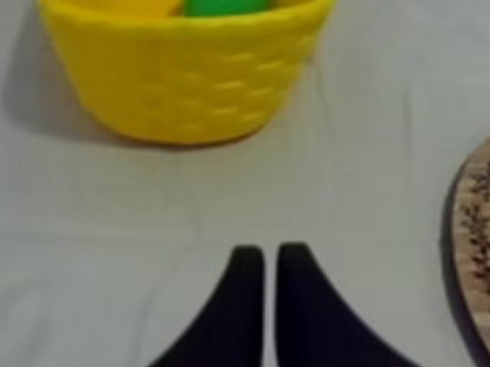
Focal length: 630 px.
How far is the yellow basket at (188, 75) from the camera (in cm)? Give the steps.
Physical size ≈ 18.3 cm
Edges: (39, 10), (330, 10)
Apparent size = 330 - 39 = 291 px
Depth = focal length × physical size / apparent size = 630 × 18.3 / 291 = 39.6 cm
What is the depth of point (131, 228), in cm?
39.8
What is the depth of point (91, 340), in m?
0.338
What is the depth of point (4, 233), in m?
0.386
